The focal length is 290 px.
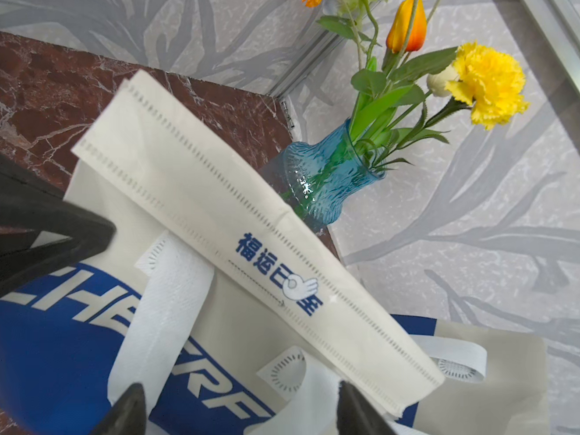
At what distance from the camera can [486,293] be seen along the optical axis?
51.8 cm

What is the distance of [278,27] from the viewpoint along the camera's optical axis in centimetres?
55.5

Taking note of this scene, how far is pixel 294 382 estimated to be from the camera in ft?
0.511

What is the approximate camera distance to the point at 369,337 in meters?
0.148

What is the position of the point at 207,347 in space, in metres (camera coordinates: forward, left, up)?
(0.149, 0.044, -0.064)

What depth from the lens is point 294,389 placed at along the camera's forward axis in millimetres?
157

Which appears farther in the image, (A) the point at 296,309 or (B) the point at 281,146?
(B) the point at 281,146

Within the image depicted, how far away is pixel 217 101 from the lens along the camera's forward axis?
51.9cm

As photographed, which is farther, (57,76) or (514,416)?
(57,76)

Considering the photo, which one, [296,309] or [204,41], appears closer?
[296,309]

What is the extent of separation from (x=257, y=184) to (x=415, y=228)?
0.506m

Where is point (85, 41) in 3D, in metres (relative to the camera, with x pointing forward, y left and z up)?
(0.403, 0.306, 0.247)

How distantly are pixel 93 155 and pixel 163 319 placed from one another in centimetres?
7.1

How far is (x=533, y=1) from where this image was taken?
1.404 ft

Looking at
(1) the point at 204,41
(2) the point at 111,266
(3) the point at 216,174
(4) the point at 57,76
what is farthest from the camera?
(1) the point at 204,41

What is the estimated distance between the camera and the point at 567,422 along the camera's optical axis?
47.7 cm

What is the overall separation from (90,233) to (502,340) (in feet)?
1.090

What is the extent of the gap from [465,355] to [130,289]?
0.266 meters

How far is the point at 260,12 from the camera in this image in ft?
1.665

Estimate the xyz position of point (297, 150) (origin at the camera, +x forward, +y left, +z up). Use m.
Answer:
(0.423, -0.007, 0.087)

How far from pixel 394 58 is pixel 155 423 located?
37.3 centimetres

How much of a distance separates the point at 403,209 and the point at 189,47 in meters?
0.465

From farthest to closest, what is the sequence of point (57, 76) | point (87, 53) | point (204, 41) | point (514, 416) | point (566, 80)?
point (204, 41)
point (566, 80)
point (87, 53)
point (57, 76)
point (514, 416)
